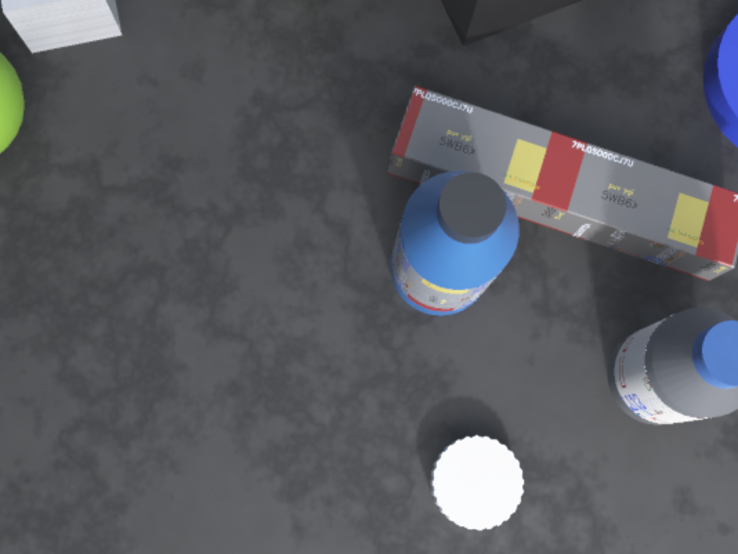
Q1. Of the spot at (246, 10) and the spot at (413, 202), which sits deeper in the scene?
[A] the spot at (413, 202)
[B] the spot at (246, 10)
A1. B

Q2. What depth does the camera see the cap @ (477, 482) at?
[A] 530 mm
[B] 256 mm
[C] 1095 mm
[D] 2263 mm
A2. A

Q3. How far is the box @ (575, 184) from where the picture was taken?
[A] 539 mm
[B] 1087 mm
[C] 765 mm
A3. A

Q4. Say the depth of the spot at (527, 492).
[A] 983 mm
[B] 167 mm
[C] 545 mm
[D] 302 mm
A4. C

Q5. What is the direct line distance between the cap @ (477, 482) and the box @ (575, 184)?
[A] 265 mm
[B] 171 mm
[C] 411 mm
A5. B

